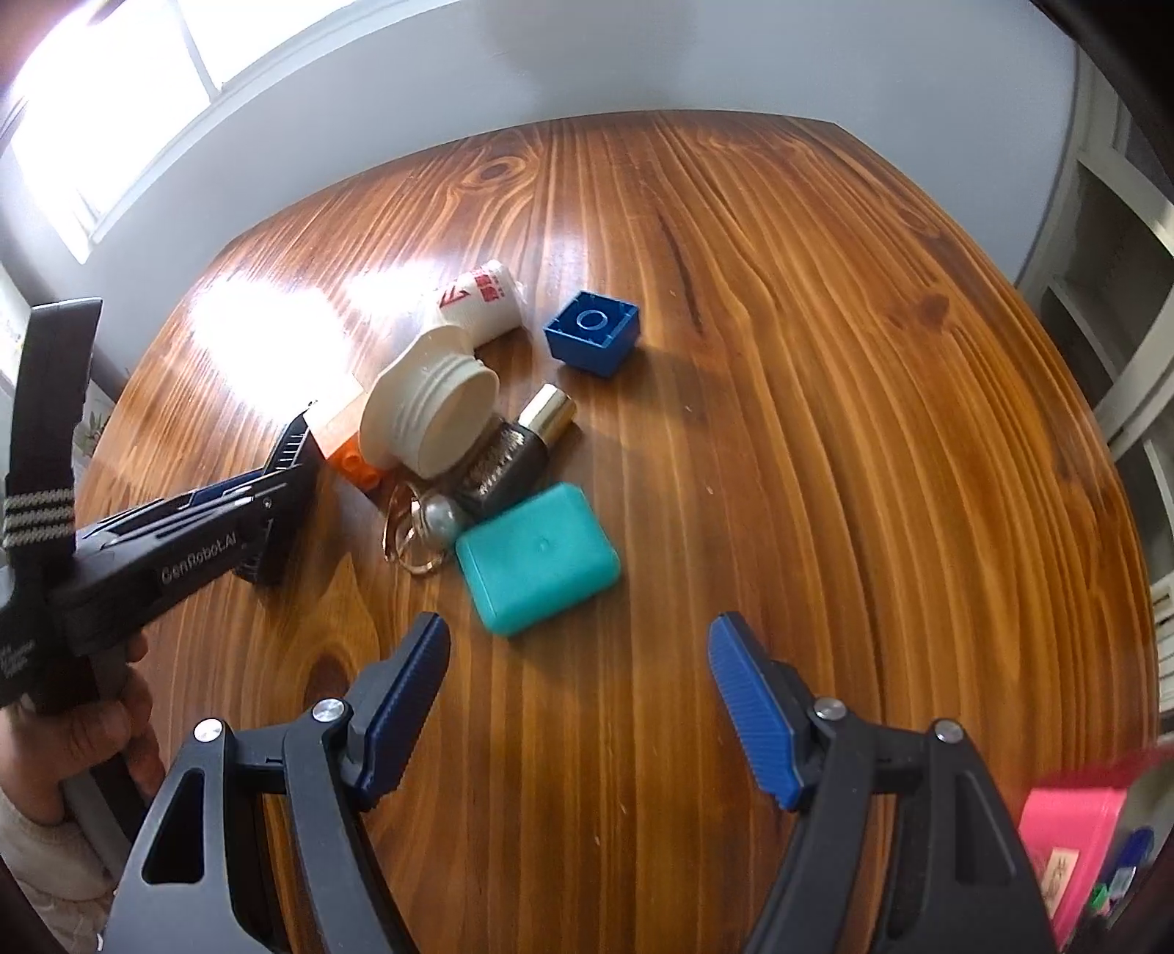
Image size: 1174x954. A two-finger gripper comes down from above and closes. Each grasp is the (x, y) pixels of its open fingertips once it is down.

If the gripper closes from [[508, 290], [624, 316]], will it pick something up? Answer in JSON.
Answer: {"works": false, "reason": "finger_hits_object"}

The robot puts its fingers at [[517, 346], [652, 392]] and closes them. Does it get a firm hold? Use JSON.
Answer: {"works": true}

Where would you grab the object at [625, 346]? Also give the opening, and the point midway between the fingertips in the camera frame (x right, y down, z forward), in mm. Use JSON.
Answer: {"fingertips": [[545, 402], [633, 299]], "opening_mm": 79, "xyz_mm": [7, -74, 205]}

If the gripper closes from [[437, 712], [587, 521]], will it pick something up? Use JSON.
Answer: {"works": false, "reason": "finger_hits_object"}

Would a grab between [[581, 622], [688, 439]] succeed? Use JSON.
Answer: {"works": false, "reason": "slips"}

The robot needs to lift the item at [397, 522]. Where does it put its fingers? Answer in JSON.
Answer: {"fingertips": [[379, 500], [500, 341]]}

